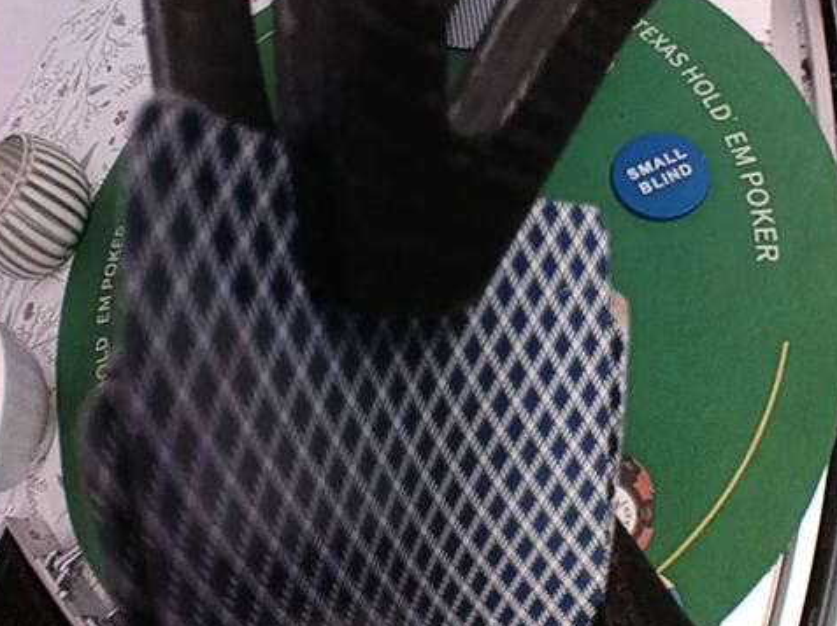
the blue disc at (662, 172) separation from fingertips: 22 cm
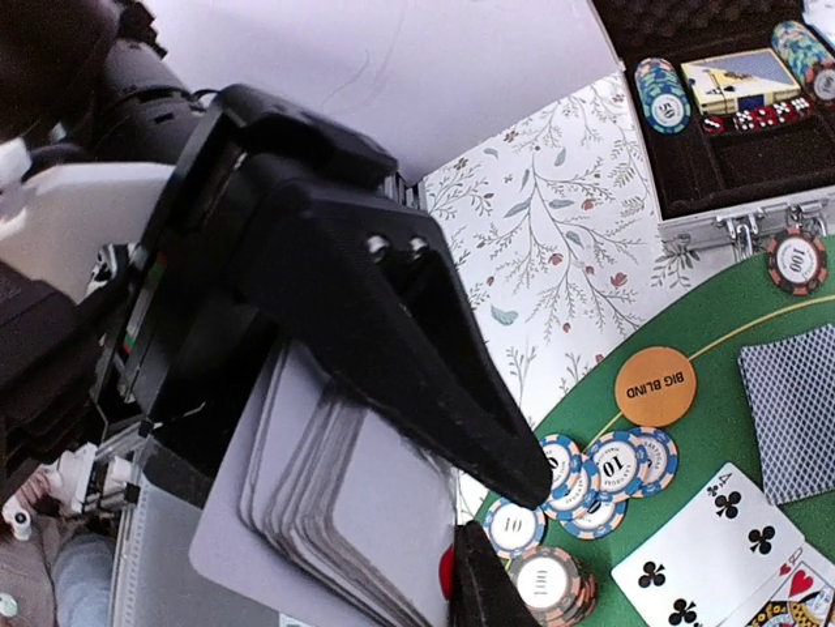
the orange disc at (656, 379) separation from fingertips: 19 cm
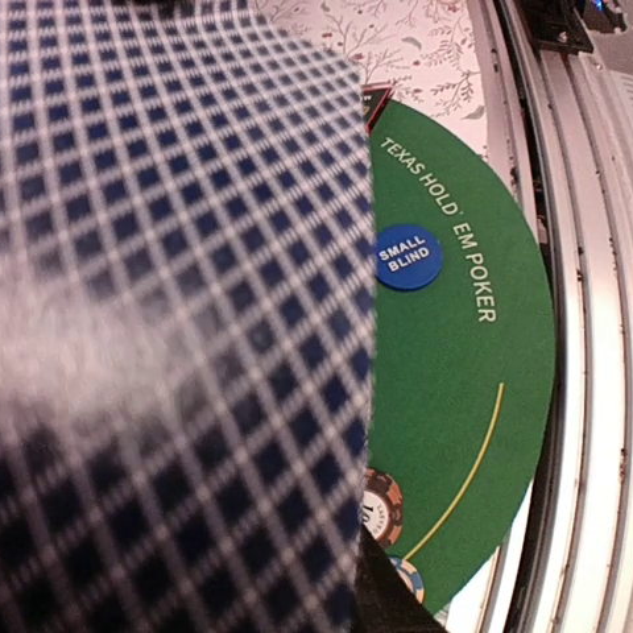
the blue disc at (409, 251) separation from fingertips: 22 cm
